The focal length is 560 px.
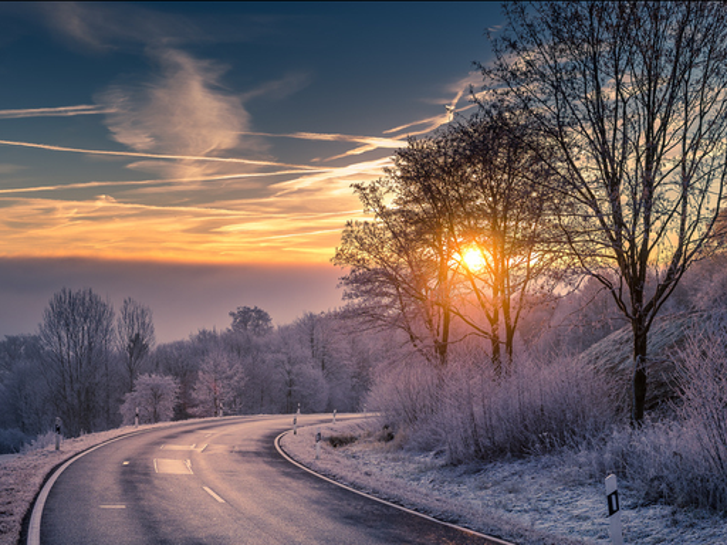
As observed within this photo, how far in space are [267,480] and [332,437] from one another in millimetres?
13075

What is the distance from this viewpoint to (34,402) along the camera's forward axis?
6716 centimetres

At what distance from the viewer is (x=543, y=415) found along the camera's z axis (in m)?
15.4

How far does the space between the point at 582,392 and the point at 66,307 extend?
5275cm

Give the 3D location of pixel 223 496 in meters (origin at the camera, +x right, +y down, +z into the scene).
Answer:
(-3.14, 5.01, 12.48)

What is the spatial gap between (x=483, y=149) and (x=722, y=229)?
670 centimetres

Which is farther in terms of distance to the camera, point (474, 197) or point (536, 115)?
point (474, 197)

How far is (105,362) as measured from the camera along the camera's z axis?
194 feet

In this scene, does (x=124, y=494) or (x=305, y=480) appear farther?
(x=305, y=480)

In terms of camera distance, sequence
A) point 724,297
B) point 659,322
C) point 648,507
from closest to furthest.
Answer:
point 648,507
point 659,322
point 724,297

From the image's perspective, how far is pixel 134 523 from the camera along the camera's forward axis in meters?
9.72

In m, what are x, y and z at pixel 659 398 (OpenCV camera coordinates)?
(8.45, 3.60, 16.72)

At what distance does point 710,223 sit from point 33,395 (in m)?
75.4

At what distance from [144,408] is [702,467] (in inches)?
2395

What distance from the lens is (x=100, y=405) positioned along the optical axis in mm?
64547

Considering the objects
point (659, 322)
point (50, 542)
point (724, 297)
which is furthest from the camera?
point (724, 297)

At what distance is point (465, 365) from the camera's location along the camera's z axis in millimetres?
20066

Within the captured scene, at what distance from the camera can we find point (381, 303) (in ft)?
91.7

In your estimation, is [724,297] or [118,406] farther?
[118,406]

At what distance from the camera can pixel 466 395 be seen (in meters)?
16.8

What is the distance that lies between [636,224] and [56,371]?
59.7 meters

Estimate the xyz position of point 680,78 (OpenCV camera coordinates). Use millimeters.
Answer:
(7302, -4473, 13502)

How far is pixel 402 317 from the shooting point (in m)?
28.2
